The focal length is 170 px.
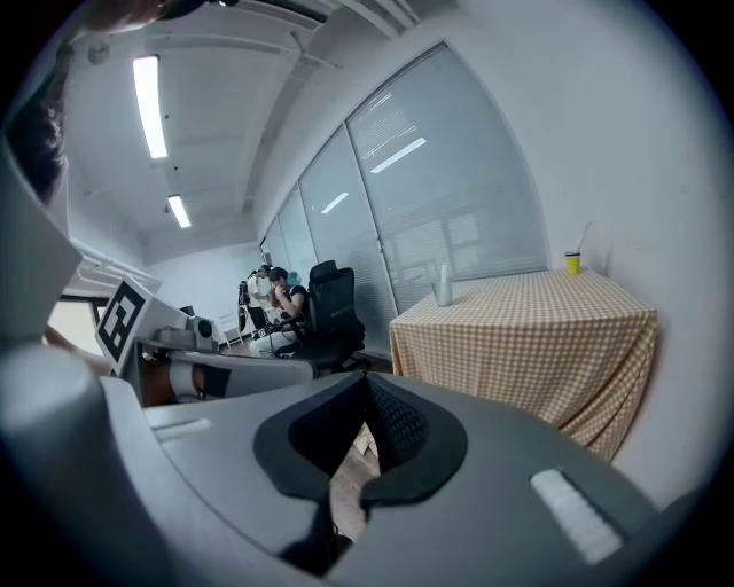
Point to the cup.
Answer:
(572,263)

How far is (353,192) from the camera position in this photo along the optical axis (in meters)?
1.437

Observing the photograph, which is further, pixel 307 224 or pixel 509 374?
pixel 307 224

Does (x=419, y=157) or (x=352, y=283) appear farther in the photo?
(x=352, y=283)

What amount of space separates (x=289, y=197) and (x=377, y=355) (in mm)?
2583

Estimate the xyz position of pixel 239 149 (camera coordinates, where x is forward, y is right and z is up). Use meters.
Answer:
(2.146, -2.258, 2.471)

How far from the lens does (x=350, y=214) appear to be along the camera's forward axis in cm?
155.0

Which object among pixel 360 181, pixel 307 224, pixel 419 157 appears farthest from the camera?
pixel 307 224

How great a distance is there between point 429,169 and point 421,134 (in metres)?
0.258

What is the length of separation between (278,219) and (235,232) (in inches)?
92.93

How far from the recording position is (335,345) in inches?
48.75

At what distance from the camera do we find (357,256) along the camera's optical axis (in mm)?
1628

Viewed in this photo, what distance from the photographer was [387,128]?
1026 mm

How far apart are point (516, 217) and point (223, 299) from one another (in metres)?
5.413

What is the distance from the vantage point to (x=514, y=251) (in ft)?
2.432

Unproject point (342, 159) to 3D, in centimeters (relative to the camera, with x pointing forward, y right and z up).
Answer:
(143.0, -23.2, 123.8)

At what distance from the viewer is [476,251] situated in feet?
2.927

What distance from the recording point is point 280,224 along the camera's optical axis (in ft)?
9.457
